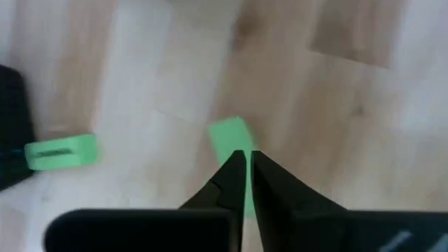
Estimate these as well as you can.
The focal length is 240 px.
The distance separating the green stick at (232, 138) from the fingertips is 30 millimetres.
